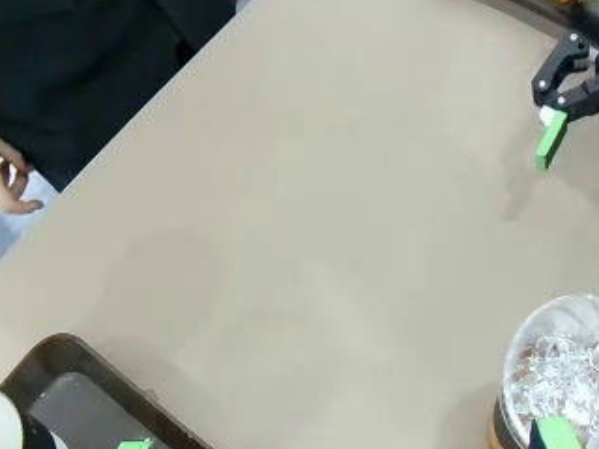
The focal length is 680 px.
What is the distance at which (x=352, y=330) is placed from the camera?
49.1 cm

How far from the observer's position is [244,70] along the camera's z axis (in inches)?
24.08

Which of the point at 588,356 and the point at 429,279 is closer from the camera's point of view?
the point at 588,356

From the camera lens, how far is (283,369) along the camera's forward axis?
1.581 ft

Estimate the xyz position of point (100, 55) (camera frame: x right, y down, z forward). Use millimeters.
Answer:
(-195, -169, 637)

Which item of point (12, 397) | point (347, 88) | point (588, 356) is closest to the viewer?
point (588, 356)

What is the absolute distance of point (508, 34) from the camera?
60.6cm

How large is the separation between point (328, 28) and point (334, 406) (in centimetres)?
35.1

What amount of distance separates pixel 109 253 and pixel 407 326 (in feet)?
0.800

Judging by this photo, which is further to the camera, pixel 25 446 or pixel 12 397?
pixel 12 397

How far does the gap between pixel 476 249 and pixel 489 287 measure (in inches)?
1.26

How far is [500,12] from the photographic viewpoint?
61.9 cm

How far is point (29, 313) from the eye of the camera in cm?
51.7

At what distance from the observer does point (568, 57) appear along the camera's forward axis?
453 mm

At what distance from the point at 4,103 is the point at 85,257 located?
21.4 cm

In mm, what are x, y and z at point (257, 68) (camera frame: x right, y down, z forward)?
(-37, -143, 610)

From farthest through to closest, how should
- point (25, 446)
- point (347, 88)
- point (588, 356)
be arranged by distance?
point (347, 88)
point (25, 446)
point (588, 356)

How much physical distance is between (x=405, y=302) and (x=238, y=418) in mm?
148

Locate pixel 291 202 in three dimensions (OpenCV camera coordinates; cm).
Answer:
(-0.7, -1.7, 54.3)

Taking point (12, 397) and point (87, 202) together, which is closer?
point (12, 397)

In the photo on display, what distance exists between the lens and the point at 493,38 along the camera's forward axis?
1.983 ft

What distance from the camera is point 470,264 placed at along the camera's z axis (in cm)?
50.7
